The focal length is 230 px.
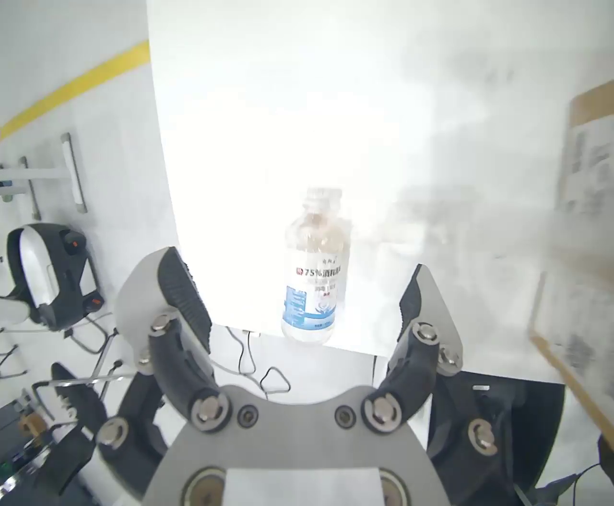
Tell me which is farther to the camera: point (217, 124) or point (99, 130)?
point (99, 130)

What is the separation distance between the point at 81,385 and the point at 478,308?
1833 millimetres

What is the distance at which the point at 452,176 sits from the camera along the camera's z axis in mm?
220

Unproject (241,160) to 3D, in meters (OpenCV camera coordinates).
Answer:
(-0.074, -0.122, 0.293)

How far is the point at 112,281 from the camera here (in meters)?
1.473

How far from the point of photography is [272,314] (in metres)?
0.345

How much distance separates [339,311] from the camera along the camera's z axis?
30.3cm

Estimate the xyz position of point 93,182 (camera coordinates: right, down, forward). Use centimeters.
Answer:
(-121.2, -42.9, 128.4)

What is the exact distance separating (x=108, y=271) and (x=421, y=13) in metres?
1.891

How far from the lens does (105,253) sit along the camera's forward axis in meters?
1.418

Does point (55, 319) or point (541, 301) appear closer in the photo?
point (541, 301)

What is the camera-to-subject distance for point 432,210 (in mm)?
234

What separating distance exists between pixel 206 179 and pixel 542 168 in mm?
375

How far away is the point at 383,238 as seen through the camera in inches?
10.22

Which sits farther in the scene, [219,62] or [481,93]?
[219,62]

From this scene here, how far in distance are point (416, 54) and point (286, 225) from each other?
8.60 inches

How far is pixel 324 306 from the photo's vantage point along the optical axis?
0.799ft

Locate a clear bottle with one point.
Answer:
[313, 287]
